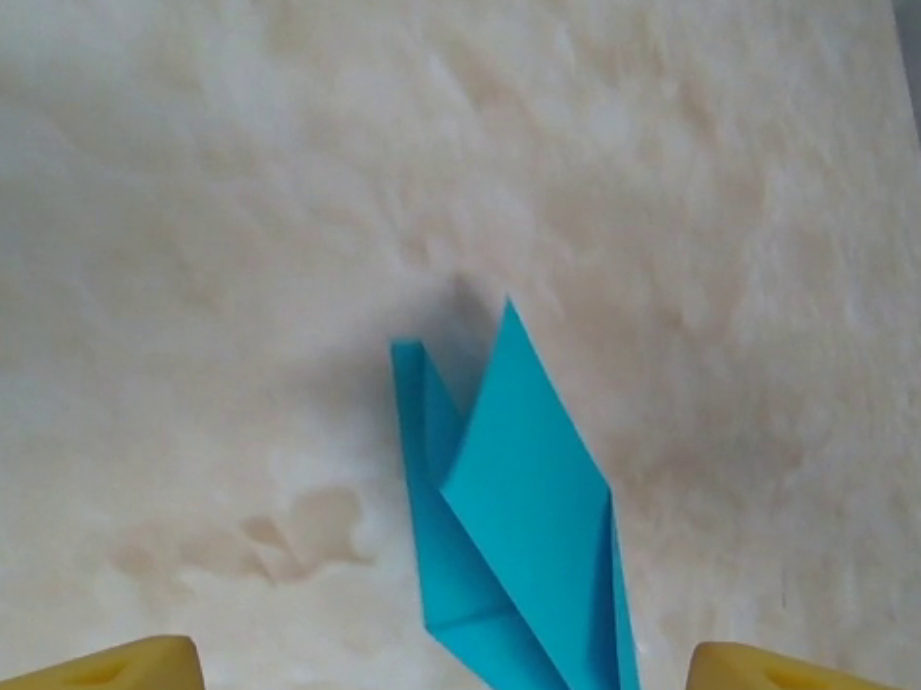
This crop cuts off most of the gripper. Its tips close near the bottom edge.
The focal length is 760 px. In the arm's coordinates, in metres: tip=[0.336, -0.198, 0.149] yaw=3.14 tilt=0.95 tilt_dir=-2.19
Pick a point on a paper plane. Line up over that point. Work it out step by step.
Paper plane: at (519, 540)
Where the gripper would land: (117, 640)
Gap right in the image ≈ 0.104 m
Gap up in the image ≈ 0.029 m
Image right, in the arm's axes = (cos(yaw), sin(yaw)) = (cos(3.14), sin(3.14)) = (-1.000, 0.002)
Image up, in the arm's axes = (-sin(yaw), cos(yaw)) = (-0.002, -1.000)
Move = gap right * image right + gap up * image up = 0.104 * (-1.000, 0.002) + 0.029 * (-0.002, -1.000) = (-0.104, -0.029) m
Target = tip + move = (0.336, -0.198) + (-0.104, -0.029) = (0.232, -0.227) m
Distance to move = sqrt((-0.104)^2 + (-0.029)^2) = 0.108 m
Lined up to begin with (within 0.02 m)? 0.108 >= 0.02, so no
